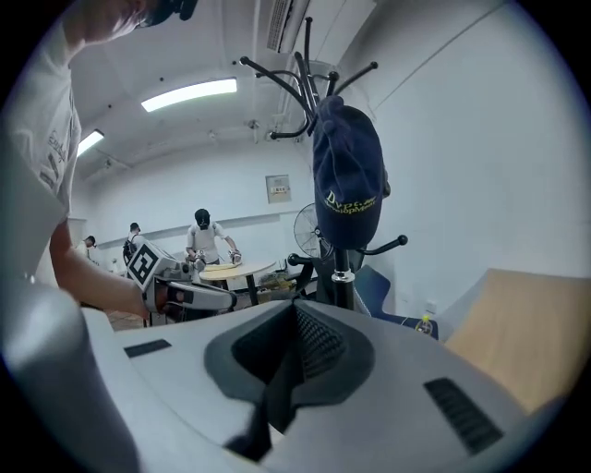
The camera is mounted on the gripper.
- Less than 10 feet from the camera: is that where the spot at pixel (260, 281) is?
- Yes
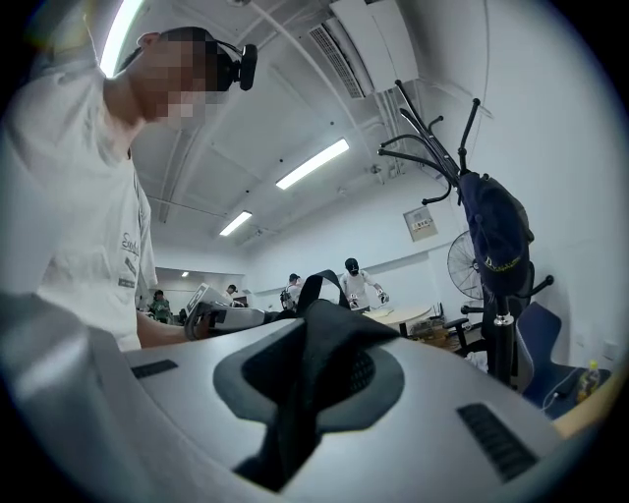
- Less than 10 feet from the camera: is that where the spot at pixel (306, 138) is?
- Yes
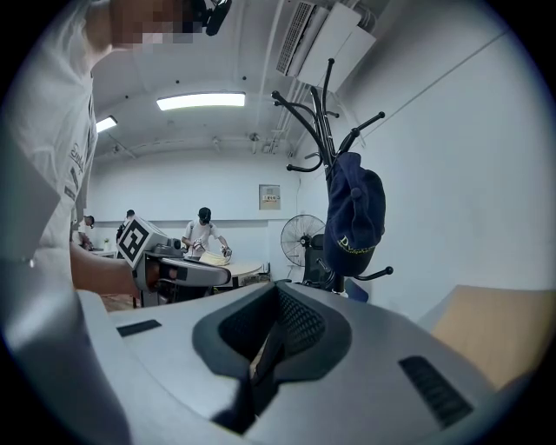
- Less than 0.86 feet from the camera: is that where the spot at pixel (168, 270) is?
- Yes
